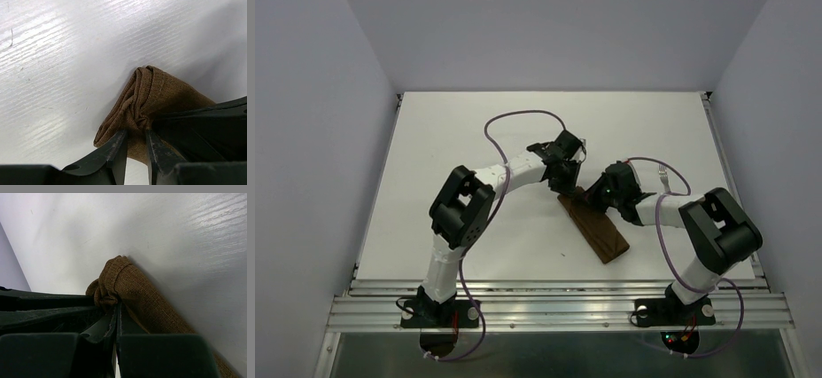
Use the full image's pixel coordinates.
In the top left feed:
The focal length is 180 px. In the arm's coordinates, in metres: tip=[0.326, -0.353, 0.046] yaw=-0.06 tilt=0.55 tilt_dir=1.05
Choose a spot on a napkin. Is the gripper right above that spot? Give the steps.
Napkin: pixel (154, 97)
Where the gripper would land: (135, 129)
Gap right in the picture ≈ 0.018 m
Gap up in the picture ≈ 0.025 m
Picture right, in the arm's axes = (cos(yaw), sin(yaw)) = (cos(-0.06), sin(-0.06)) = (0.998, -0.060)
Picture up, in the arm's axes = (-sin(yaw), cos(yaw)) = (0.060, 0.998)
Move = gap right * picture right + gap up * picture up = 0.018 * (0.998, -0.060) + 0.025 * (0.060, 0.998) = (0.019, 0.024) m
Target = tip + move = (0.326, -0.353) + (0.019, 0.024) = (0.345, -0.329) m
Distance to move = sqrt(0.019^2 + 0.024^2) = 0.031 m
Lined up (within 0.02 m)? 0.031 >= 0.02, so no
